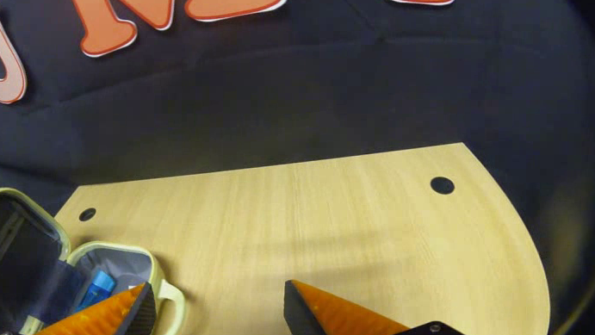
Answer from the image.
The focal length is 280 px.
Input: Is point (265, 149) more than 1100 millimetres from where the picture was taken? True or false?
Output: false
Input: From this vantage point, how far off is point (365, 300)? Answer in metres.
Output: Point (365, 300) sits about 0.360 metres away.
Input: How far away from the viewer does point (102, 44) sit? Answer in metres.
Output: Roughly 0.346 metres.
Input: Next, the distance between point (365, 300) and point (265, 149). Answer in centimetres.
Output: Around 39.2 centimetres.
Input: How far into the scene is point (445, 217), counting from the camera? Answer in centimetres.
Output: Close to 46.2 centimetres.
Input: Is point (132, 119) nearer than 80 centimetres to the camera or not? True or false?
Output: true
